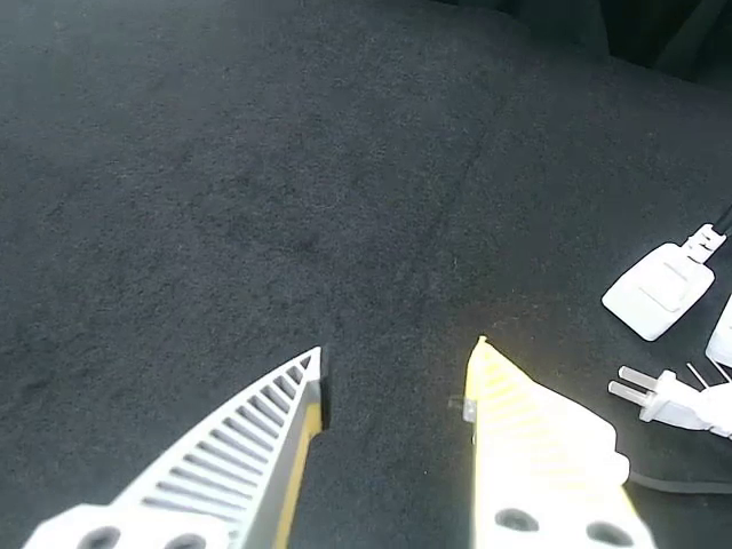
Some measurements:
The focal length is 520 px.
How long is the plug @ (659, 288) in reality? Roughly 2.2 in.
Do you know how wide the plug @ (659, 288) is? Just about 1.2 in.
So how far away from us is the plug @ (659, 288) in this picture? I'd estimate 9.2 in.
